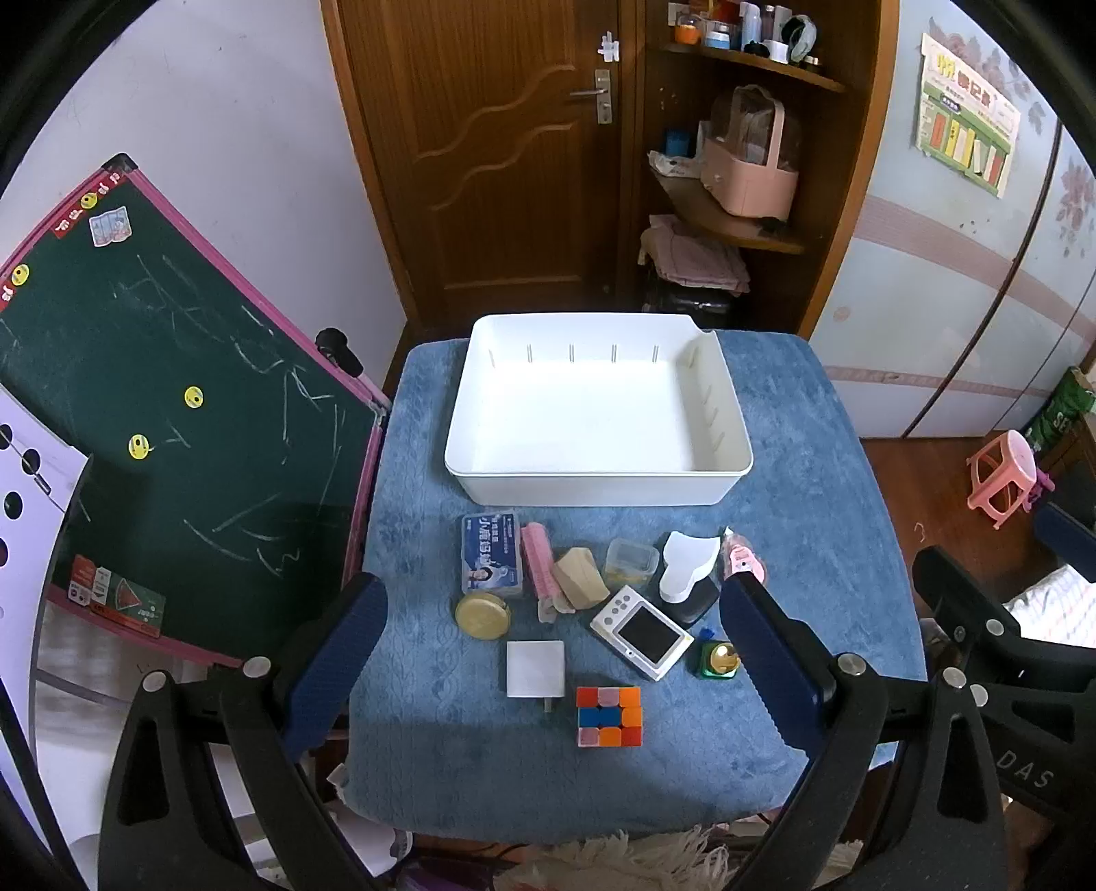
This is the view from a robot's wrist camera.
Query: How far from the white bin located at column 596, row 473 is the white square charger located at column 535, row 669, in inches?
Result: 7.3 in
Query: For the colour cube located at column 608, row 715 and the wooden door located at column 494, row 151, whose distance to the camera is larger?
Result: the wooden door
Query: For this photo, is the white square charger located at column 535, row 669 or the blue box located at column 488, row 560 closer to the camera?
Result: the white square charger
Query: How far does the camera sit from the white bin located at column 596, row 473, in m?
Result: 0.381 m
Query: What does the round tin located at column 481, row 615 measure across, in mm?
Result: 53 mm
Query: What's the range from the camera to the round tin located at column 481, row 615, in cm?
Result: 36.3 cm
